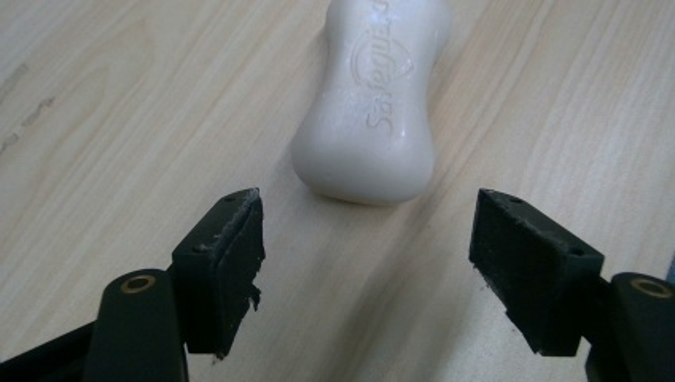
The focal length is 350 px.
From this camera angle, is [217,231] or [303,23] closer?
[217,231]

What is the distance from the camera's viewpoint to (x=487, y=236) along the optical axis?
0.092m

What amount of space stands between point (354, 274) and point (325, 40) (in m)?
0.109

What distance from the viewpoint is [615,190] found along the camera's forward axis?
137 mm

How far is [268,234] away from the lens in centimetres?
14.1

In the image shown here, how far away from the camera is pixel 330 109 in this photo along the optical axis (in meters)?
0.120

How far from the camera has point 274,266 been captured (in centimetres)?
13.8

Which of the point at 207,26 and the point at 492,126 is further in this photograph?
the point at 207,26

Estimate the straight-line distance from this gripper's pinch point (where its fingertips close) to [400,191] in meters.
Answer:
0.015

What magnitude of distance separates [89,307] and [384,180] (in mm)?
128

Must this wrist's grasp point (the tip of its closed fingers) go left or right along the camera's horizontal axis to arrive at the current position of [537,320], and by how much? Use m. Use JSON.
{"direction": "right", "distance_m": 0.032}

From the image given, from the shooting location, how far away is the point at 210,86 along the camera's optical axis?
0.162 m

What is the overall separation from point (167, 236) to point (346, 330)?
83 millimetres

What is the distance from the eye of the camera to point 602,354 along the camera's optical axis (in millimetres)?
62

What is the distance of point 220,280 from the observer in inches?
2.72

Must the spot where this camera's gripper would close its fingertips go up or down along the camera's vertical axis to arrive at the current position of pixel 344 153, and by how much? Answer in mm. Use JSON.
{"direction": "up", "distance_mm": 20}

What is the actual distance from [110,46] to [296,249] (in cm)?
14.1

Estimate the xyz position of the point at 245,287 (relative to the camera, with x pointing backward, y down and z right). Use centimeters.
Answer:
(-8.4, 2.3, -2.2)

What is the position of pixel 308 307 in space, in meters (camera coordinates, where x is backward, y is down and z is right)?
(-0.133, 0.045, -0.011)

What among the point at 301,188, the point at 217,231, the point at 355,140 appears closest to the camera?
the point at 217,231

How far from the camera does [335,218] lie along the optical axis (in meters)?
0.141

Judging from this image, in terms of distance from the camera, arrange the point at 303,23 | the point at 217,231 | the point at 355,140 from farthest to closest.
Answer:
1. the point at 303,23
2. the point at 355,140
3. the point at 217,231

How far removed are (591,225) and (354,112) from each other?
103mm

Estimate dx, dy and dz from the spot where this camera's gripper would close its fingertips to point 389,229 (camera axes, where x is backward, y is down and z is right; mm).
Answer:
(-25, 8, 11)

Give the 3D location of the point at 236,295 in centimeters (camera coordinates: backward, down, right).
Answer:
(-7.8, 2.3, -2.3)

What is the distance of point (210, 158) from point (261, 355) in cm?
8.4

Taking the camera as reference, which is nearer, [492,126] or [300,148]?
[300,148]
